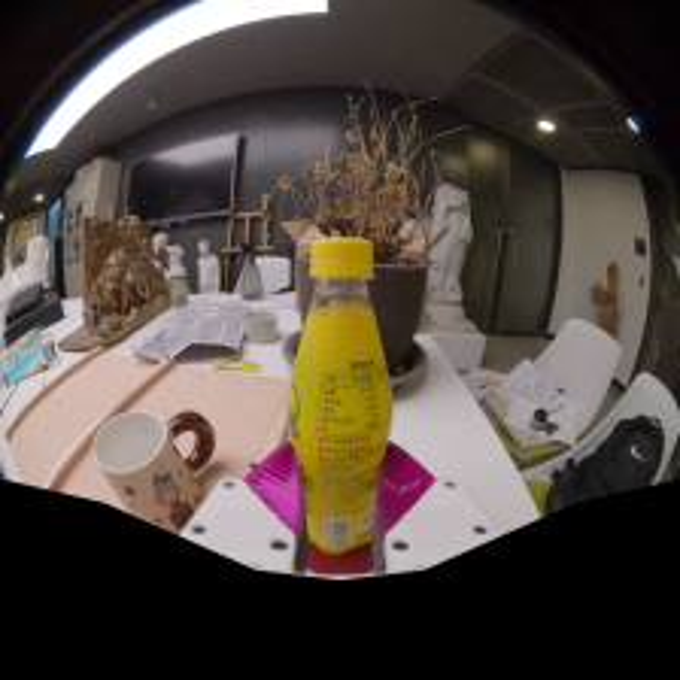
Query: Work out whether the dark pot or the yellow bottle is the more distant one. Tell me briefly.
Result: The dark pot, by depth.
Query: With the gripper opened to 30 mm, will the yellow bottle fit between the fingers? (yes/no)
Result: No
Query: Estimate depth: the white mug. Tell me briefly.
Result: Estimated at 190 mm.
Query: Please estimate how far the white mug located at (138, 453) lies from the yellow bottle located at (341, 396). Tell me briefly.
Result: Around 245 mm.
